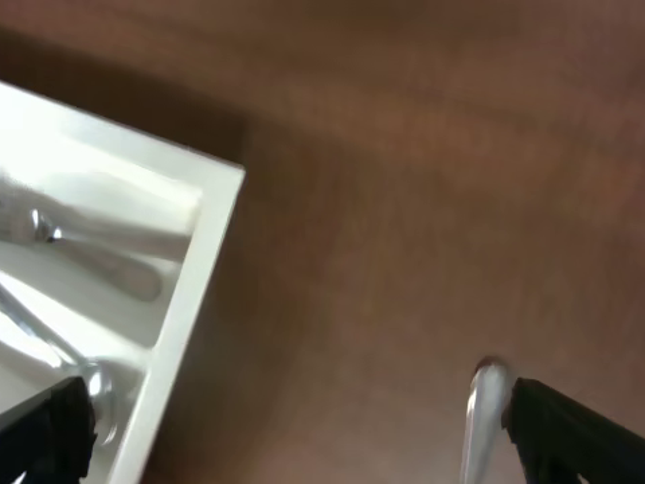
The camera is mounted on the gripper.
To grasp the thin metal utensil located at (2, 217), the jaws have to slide left.
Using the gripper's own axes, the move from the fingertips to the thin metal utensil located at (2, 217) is 9.0 inches to the left, 2.0 inches down and 9.2 inches forward.
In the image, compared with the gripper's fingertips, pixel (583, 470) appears lower.
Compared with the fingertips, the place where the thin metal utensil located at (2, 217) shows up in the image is higher.
